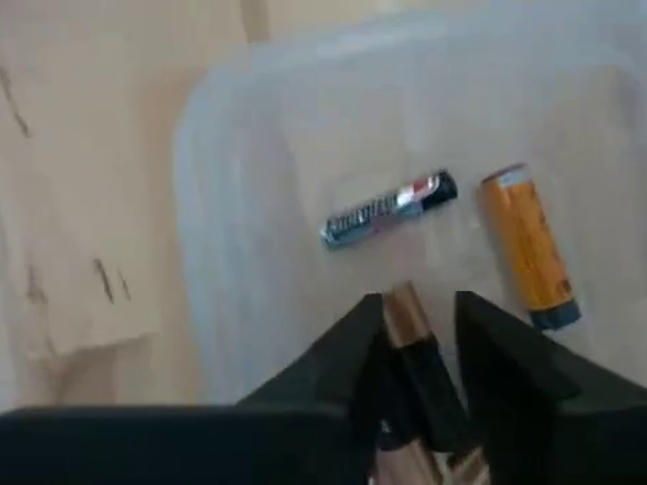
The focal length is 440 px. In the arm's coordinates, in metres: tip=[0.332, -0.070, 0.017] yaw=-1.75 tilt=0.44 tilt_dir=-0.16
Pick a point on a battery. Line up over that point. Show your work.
Battery: pixel (417, 353)
Where the gripper would land: (420, 314)
Error right in the image ≈ -0.001 m
Error up in the image ≈ -0.010 m
Image right, in the arm's axes = (cos(yaw), sin(yaw)) = (cos(-1.75), sin(-1.75)) = (-0.178, -0.984)
Image up, in the arm's axes = (-sin(yaw), cos(yaw)) = (0.984, -0.178)
Move = error right * image right + error up * image up = -0.001 * (-0.178, -0.984) + (-0.010) * (0.984, -0.178) = (-0.010, 0.003) m
Goal = tip + move = (0.332, -0.070) + (-0.010, 0.003) = (0.322, -0.067) m
Distance to move = sqrt((-0.010)^2 + 0.003^2) = 0.010 m
Lined up before the move (within 0.02 m)? 0.010 < 0.02, so yes
